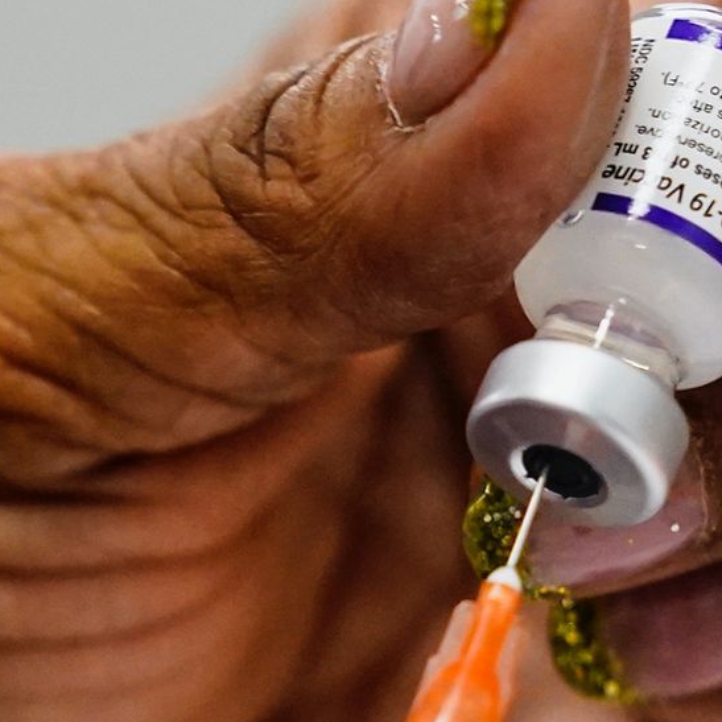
Query: how about the vial stopper at pixel [580, 432], is it farther than 5.3 cm from the camera
Result: yes
Query: Checking: how far is the vaccine vial at pixel [655, 267] from my camera right now? Give it in cm.
Result: roughly 12.1 cm
Query: Can you tell how far the syringe needle at pixel [459, 697] is from the camera? Give it in cm.
Result: roughly 11.5 cm
Query: Could you estimate how far the spot at [280, 243] is from the camera? Give it in cm.
Result: roughly 13.0 cm
